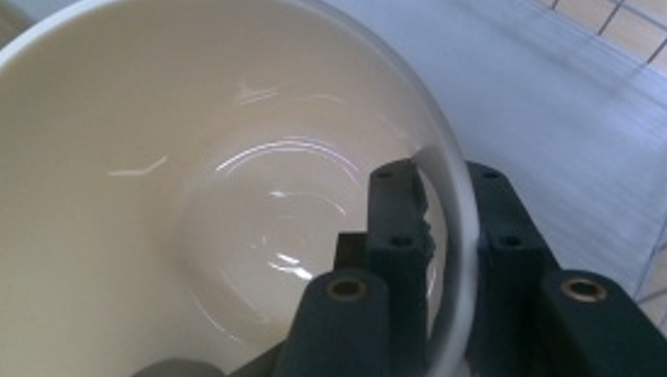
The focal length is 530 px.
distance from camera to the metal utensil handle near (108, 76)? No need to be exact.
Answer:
This image doesn't seem to have a metal utensil handle in it.
From pixel (278, 93), how far is pixel (125, 305)? No need to be exact.
Answer:
Pixel (278, 93) and pixel (125, 305) are 3 in apart.
Point to a mug, then give the depth in inches.
Answer:
(118, 222), 7 in
depth of pixel (52, 239)
No need to be exact.
Answer:
Pixel (52, 239) appears at a camera distance of 6 in.
